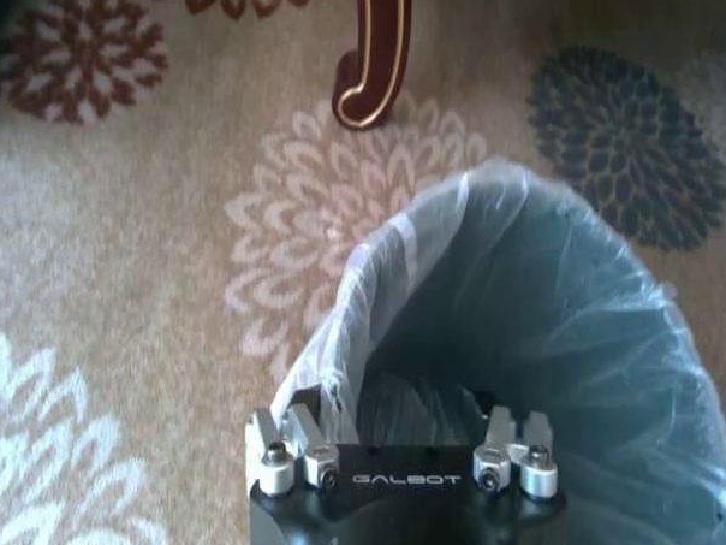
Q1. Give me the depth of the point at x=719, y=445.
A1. Roughly 209 millimeters.

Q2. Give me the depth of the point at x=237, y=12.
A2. Roughly 723 millimeters.

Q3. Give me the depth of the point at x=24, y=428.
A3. Roughly 433 millimeters.

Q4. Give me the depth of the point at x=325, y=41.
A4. Roughly 726 millimeters.

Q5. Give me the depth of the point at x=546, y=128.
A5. Roughly 699 millimeters.

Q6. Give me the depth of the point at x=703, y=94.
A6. Roughly 782 millimeters.

